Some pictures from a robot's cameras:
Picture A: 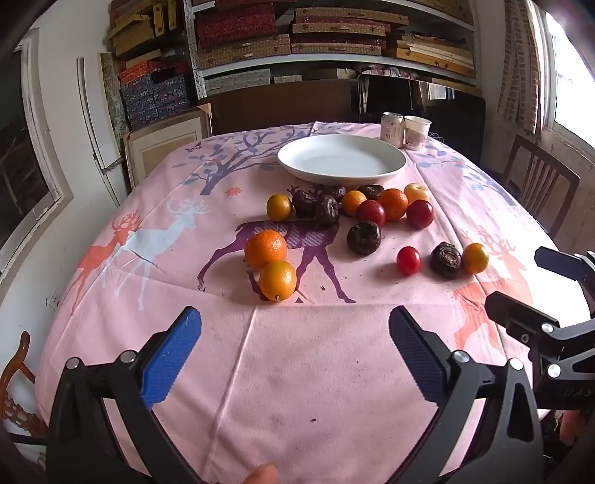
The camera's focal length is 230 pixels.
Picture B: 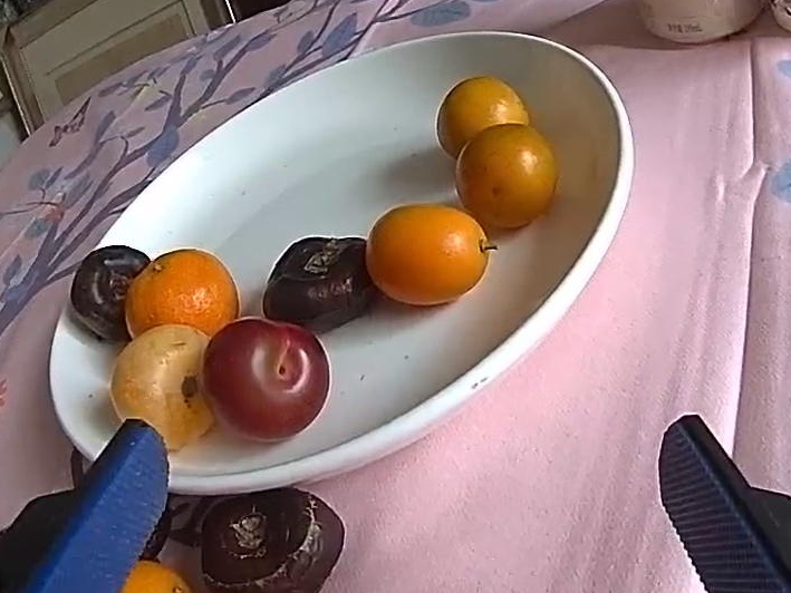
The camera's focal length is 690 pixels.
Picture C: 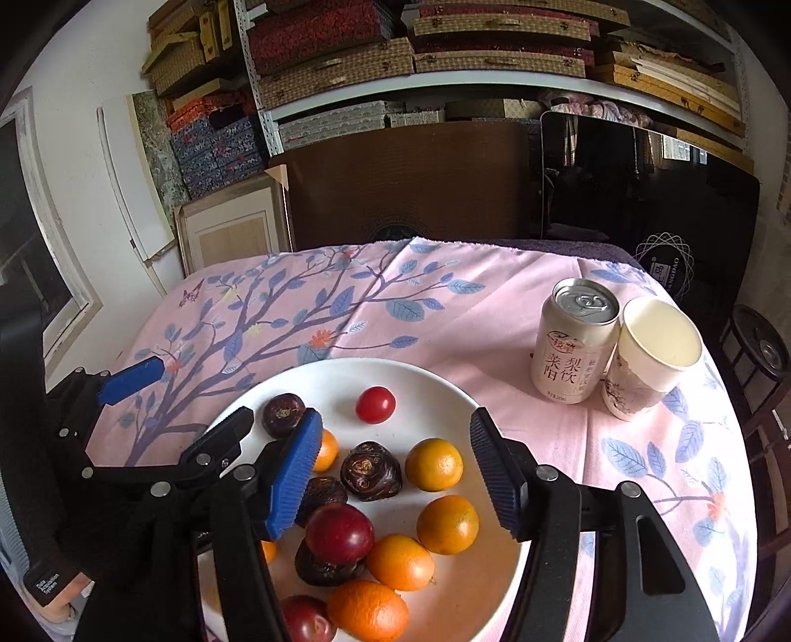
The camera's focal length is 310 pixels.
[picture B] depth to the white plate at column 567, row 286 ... 0.18 meters
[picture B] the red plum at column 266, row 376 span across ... 0.04 meters
